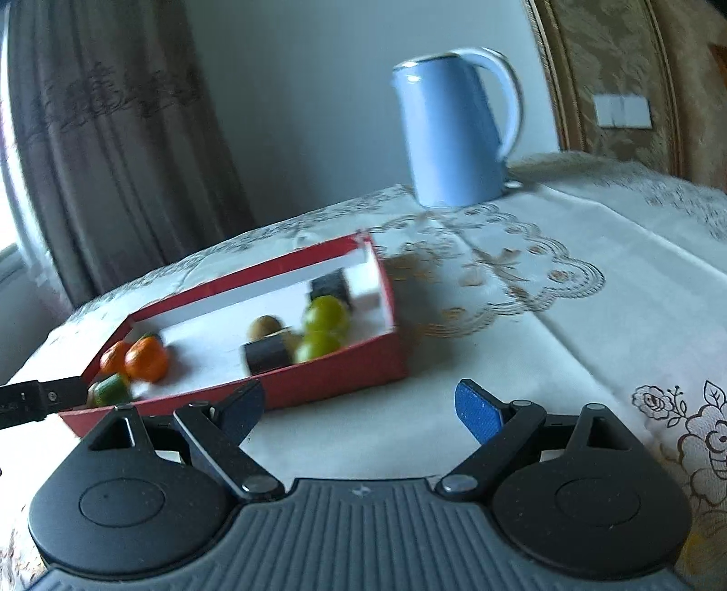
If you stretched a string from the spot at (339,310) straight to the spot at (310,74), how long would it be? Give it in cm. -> Close to 111.0 cm.
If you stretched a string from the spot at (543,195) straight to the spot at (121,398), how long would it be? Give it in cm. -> Close to 54.6 cm.
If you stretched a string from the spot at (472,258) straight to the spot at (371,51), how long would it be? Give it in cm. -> Close to 97.4 cm.
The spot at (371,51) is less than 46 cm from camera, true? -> no
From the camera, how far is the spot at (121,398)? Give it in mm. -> 222 mm from the camera.
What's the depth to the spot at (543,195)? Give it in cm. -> It's roughly 41.5 cm from the lens.
